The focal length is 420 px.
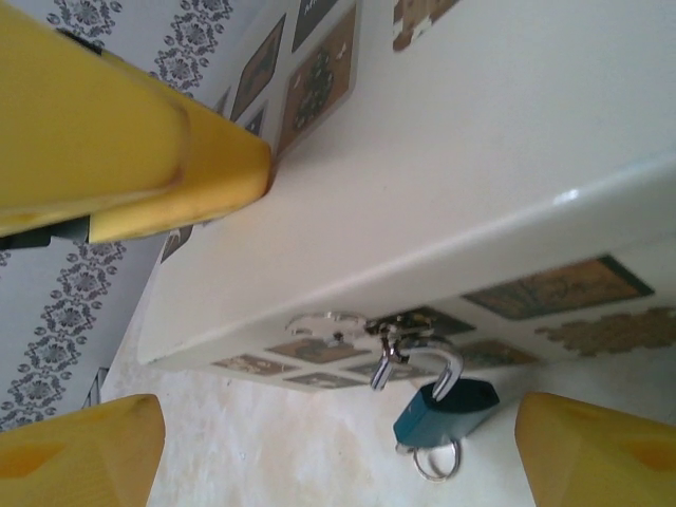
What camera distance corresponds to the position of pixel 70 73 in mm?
61

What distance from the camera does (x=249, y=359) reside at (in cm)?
14.0

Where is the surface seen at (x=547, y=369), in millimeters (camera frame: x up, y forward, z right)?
(-33, 123, 63)

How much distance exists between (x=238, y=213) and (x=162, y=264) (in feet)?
0.25

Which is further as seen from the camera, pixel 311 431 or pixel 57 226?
pixel 311 431

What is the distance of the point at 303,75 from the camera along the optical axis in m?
0.12

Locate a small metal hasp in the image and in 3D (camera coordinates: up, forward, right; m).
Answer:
[389, 340], at (-0.020, 0.099, 0.012)

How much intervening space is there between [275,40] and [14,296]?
623mm

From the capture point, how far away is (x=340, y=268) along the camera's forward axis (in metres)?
0.08

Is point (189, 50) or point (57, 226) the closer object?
point (57, 226)

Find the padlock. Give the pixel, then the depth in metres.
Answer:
(444, 412), 0.115 metres

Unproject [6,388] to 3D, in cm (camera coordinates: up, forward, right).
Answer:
(-19.1, 60.2, -48.5)

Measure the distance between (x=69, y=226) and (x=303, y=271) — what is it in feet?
0.28

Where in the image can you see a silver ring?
(433, 462)

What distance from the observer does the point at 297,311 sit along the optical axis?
89 mm

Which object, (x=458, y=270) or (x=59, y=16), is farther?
(x=59, y=16)

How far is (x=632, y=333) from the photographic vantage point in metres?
0.09

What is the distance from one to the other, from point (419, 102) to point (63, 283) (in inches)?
27.17

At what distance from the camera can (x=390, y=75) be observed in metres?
0.09

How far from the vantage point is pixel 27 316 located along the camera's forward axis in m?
0.60
